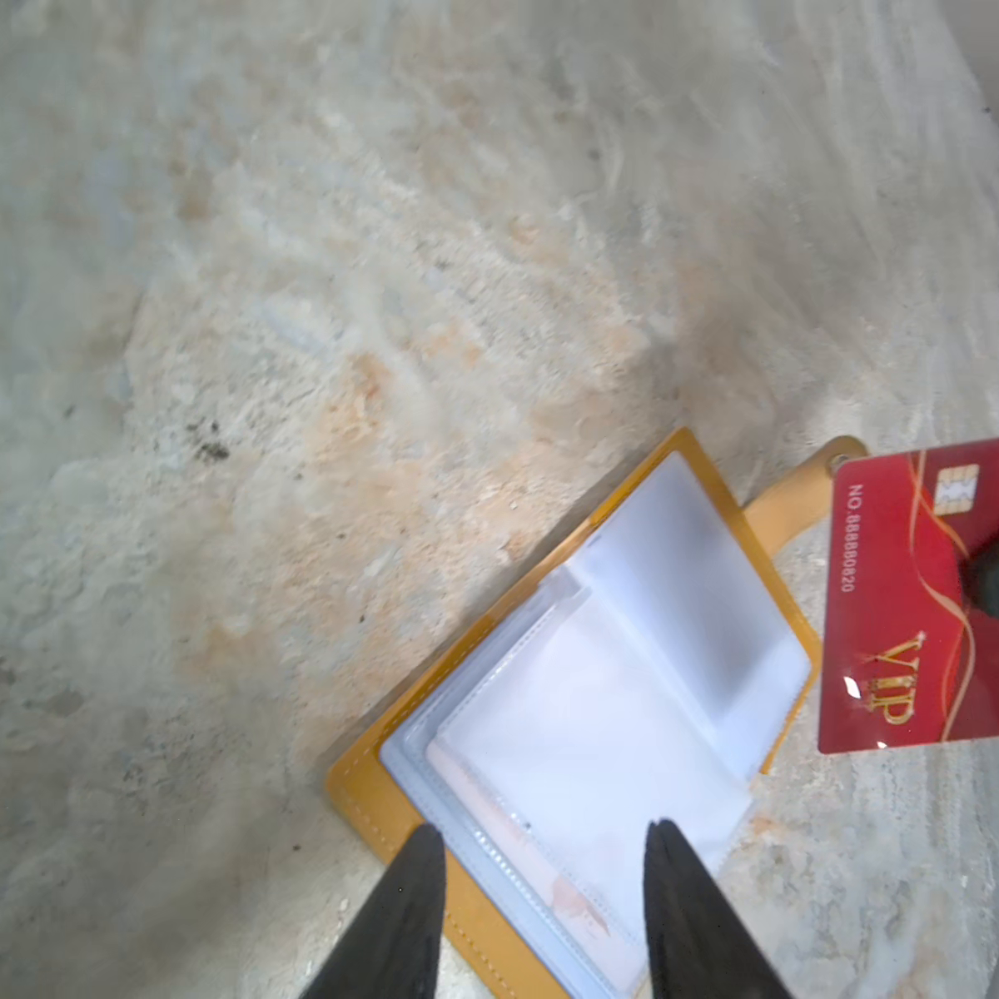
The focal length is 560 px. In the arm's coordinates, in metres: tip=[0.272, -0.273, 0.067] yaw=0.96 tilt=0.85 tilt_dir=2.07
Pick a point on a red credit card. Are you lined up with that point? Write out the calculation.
Red credit card: at (929, 668)
Spot straight below the gripper: (442, 807)
Offset right in the image ≈ 0.112 m
Offset up in the image ≈ 0.030 m
Image right, in the arm's axes = (cos(yaw), sin(yaw)) = (cos(0.96), sin(0.96)) = (0.574, 0.819)
Image up, in the arm's axes = (-sin(yaw), cos(yaw)) = (-0.819, 0.574)
Move = offset right * image right + offset up * image up = 0.112 * (0.574, 0.819) + 0.030 * (-0.819, 0.574) = (0.040, 0.109) m
Target = tip + move = (0.272, -0.273) + (0.040, 0.109) = (0.312, -0.164) m
Distance to move = sqrt(0.040^2 + 0.109^2) = 0.116 m
Lined up (within 0.02 m)? 0.116 >= 0.02, so no
